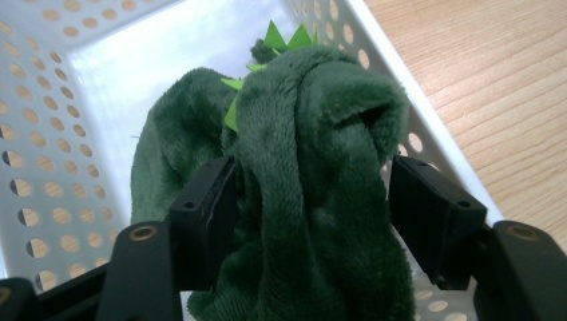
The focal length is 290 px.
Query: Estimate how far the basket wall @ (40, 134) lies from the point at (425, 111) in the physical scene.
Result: ~18.3 cm
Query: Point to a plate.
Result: Plate not found
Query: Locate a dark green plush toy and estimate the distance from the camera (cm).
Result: (314, 166), 8.7 cm
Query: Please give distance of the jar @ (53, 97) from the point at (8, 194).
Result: No jar visible
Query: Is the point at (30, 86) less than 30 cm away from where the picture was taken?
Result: Yep
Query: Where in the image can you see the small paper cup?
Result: No small paper cup in this image
